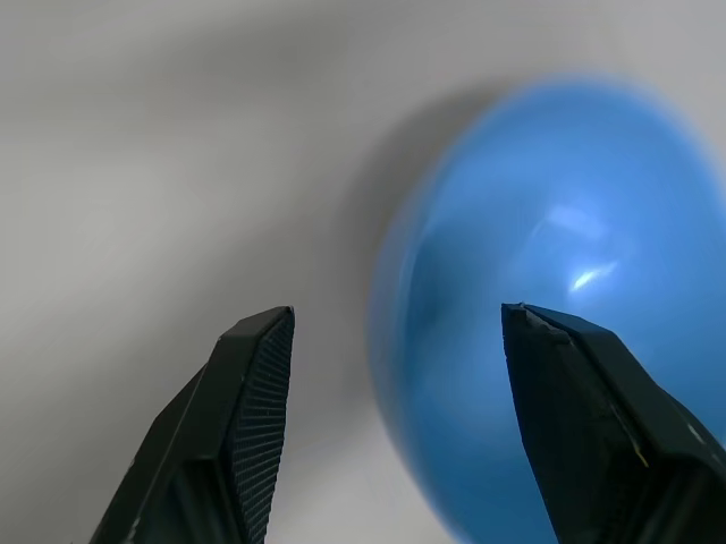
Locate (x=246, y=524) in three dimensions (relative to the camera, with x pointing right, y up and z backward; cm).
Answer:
(-1.6, -3.8, -6.7)

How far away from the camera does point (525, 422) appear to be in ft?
0.30

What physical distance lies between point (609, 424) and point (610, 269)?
0.429 feet

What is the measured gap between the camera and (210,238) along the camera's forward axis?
0.13 metres

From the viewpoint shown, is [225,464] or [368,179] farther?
[368,179]

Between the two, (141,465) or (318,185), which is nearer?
(141,465)

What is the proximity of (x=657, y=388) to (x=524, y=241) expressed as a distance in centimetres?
10.0

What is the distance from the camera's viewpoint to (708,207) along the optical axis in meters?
0.17

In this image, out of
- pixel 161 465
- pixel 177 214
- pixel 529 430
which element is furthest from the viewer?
pixel 177 214

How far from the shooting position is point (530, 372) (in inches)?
3.41

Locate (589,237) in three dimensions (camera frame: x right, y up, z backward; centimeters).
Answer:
(8.9, 1.2, -16.9)

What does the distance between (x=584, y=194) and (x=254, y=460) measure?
0.483ft

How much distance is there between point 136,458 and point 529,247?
0.14 metres

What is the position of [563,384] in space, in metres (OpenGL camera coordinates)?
(0.034, -0.018, -0.072)

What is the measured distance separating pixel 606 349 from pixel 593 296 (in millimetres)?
116

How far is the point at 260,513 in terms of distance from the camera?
74mm

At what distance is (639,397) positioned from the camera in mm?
63

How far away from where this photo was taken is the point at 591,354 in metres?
0.07

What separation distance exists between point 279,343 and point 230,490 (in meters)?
0.03

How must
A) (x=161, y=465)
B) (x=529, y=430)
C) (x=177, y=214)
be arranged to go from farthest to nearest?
(x=177, y=214), (x=529, y=430), (x=161, y=465)

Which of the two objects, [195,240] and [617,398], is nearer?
[617,398]

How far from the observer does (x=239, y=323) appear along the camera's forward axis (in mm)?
87

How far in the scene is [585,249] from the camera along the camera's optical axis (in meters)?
0.17
